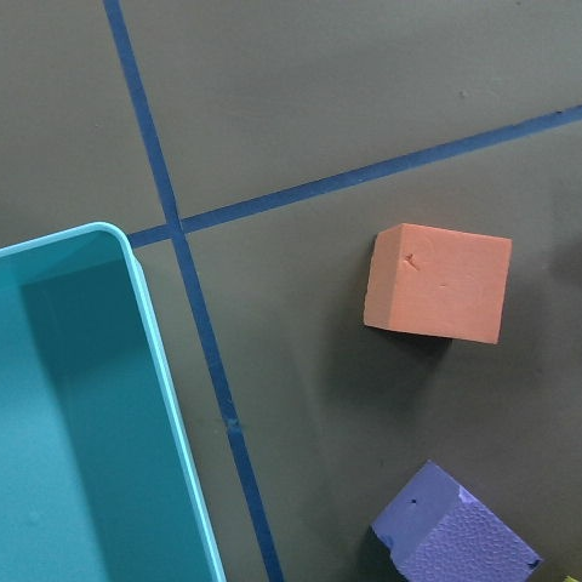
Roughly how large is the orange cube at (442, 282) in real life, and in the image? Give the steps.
Physical size ≈ 7.8 cm
Opposite edges: (370, 272), (503, 292)
Size in the image = √((503 − 370)² + (292 − 272)²) = 134 px
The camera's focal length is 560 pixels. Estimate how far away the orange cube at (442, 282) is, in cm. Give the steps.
Distance from the camera = focal length × physical size / size in the image = 560 × 7.8 / 134 = 32.6 cm
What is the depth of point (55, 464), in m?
0.371
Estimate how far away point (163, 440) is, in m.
0.372
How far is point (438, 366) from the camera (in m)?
0.376
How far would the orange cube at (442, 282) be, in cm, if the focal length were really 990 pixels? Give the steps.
Distance from the camera = focal length × physical size / size in the image = 990 × 7.8 / 134 = 57.6 cm
